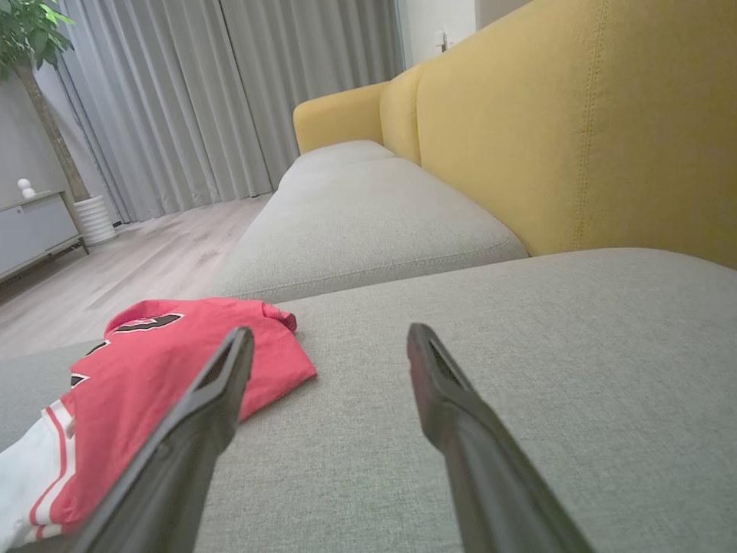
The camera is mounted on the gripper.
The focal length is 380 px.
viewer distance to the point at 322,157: 78.8 in
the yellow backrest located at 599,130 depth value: 20.2 in
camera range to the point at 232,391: 3.2 in
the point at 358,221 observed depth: 28.4 in
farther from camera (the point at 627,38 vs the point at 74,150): The point at 74,150
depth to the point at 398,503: 7.3 in
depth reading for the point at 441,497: 7.3 in
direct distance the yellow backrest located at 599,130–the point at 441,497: 19.8 in
